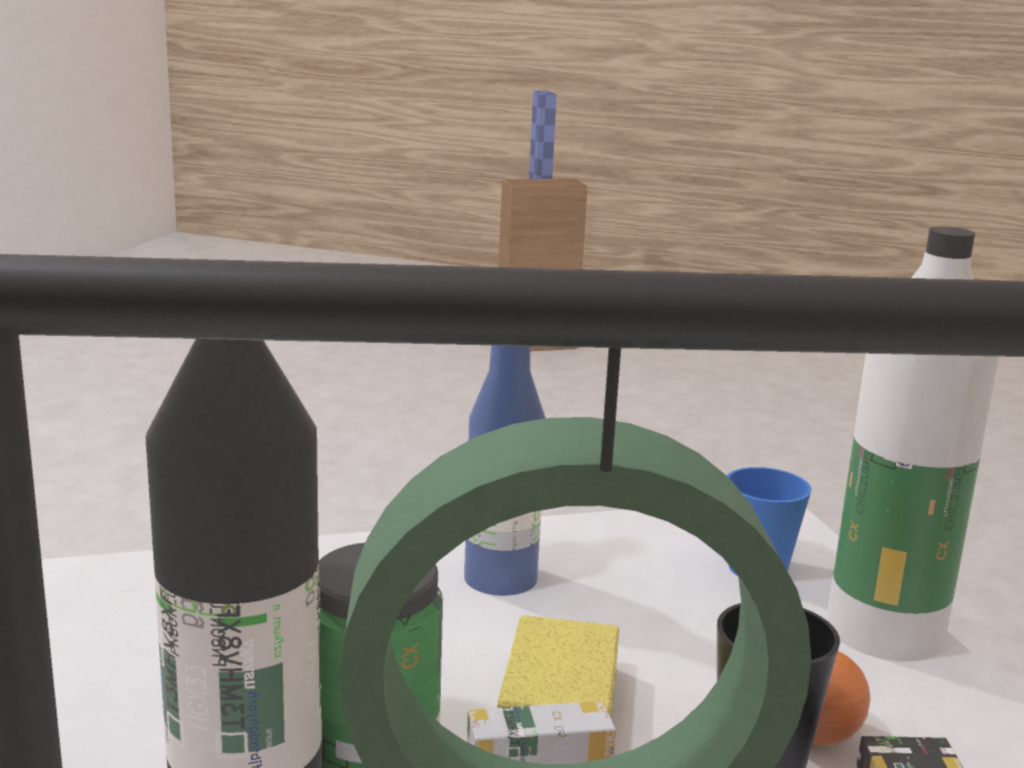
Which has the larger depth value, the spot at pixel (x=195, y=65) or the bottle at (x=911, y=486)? The spot at pixel (x=195, y=65), it's more distant.
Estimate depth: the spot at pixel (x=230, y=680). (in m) It's 0.63 m away.
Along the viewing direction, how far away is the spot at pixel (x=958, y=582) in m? Somewhere near 2.31 m.
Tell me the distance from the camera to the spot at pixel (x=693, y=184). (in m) 4.15 m or so.
